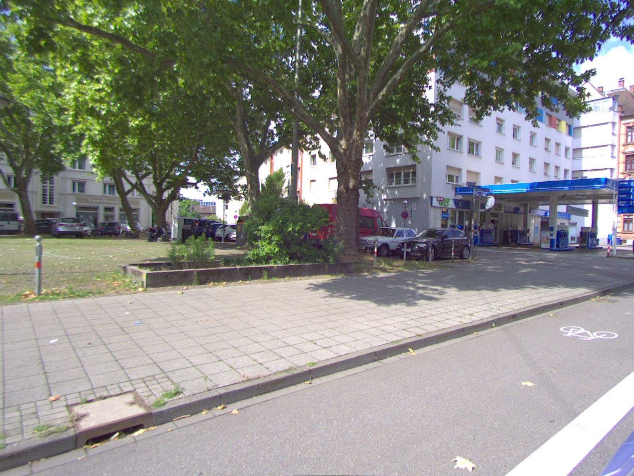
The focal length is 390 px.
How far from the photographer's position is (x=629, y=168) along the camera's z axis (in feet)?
154

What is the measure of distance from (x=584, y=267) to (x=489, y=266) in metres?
4.39

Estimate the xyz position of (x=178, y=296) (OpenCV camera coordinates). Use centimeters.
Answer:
(-251, 102, 727)

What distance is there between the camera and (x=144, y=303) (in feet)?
21.8

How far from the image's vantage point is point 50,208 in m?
51.1

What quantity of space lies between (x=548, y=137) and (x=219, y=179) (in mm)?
38245

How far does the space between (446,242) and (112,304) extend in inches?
543

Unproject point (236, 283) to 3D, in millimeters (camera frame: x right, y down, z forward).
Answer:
(-1799, 987, 8966)

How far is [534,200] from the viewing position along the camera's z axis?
125 ft

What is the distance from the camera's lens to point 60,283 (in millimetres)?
8060

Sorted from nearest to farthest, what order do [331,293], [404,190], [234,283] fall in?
[331,293] → [234,283] → [404,190]

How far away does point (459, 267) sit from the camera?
13948 millimetres

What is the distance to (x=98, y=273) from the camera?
9097 millimetres

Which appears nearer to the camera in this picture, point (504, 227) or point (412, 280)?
point (412, 280)

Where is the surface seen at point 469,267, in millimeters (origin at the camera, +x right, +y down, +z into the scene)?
(5505, 1029, 13958)

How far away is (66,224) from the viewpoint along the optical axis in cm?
3056

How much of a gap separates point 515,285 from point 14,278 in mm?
11496

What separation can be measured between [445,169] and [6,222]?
123ft

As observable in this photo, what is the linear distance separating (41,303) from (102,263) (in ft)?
17.2

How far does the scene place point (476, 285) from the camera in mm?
9930

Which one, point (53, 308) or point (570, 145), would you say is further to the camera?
point (570, 145)

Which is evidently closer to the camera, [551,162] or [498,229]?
[498,229]

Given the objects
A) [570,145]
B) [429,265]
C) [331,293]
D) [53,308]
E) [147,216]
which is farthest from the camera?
[147,216]
